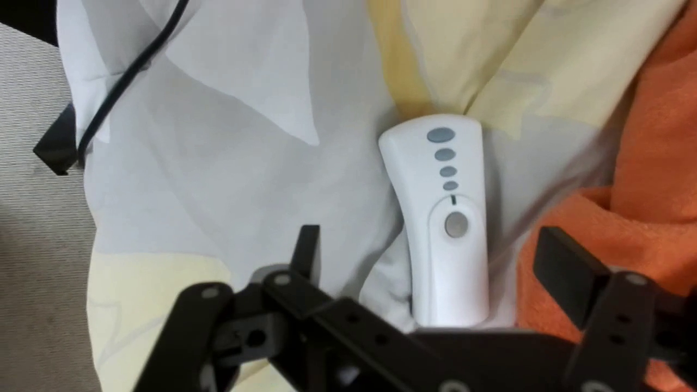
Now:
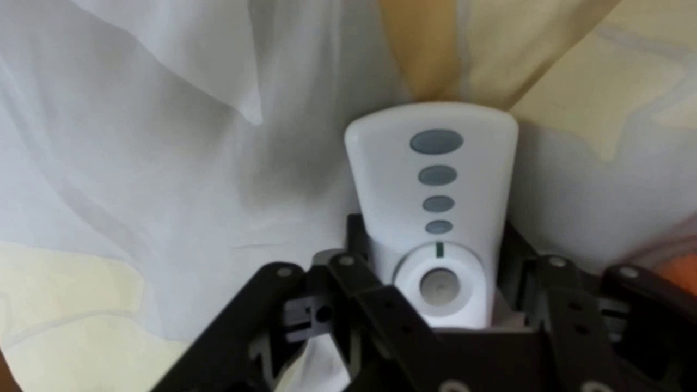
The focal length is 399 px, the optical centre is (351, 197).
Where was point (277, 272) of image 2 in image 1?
on the gripper
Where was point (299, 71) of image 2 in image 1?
[340, 109]
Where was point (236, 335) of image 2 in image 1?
on the gripper
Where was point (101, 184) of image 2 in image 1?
[211, 197]
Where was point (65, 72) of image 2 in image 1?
[194, 125]
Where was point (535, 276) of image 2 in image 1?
on the gripper
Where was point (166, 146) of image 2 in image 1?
[258, 164]
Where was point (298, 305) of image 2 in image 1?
on the gripper
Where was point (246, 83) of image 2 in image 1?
[309, 119]
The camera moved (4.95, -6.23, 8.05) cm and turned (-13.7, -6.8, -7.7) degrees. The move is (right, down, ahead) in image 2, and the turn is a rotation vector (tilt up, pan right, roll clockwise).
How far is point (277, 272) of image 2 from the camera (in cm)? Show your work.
In image 1: it moves with the camera, so can't triangulate
Estimated depth ≈ 11.5 cm
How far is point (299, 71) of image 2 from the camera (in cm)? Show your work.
In image 1: (340, 109)
Lens distortion: small
With the camera's turn undone = (340, 109) rotated by (13.7, 6.8, 7.7) degrees = (409, 3)
Disparity in x = 409 - 299 = 110 px
Pixels from centre = 409 - 351 = 58 px
Depth = (focal length * move right - pixels from centre * move ahead) / disparity = (399 * 4.95 - 58 * 8.05) / 110 = (1975.05 - 466.9) / 110 = 1508.15 / 110 = 13.7 cm
